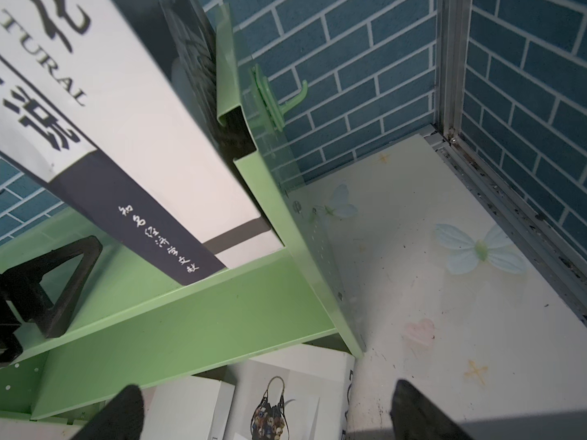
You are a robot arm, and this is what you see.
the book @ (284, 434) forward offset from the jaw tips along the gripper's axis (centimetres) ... 13.8
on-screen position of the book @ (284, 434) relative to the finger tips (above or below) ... below
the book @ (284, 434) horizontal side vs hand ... right
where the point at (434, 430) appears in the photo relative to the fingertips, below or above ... below
